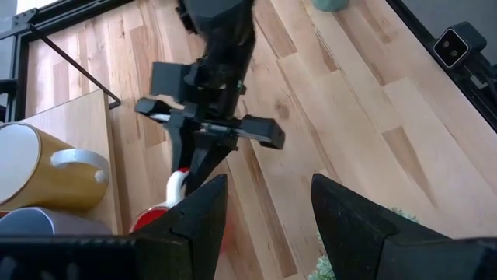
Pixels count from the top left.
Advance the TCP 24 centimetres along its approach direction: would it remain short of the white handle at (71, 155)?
Nope.
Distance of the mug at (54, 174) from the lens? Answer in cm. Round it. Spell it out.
Twenty-seven centimetres.
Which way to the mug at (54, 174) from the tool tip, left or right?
Left.
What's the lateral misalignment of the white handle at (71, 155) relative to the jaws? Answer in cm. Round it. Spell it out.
Left: twenty centimetres.
